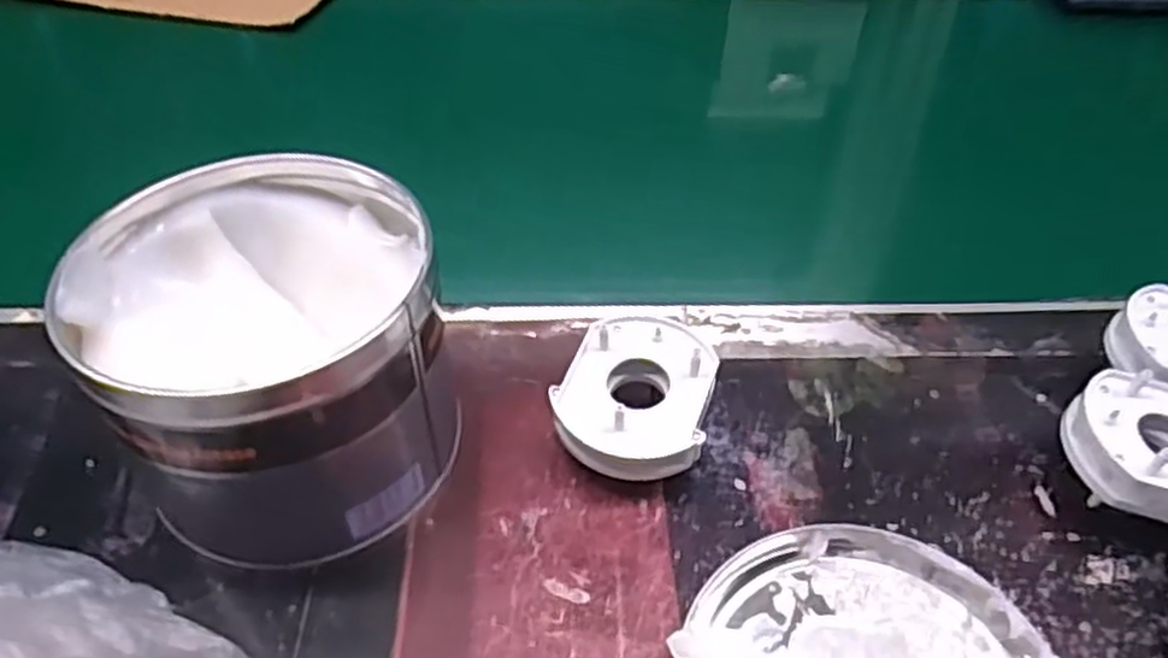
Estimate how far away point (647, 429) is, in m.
0.34
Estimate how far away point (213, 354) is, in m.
0.28
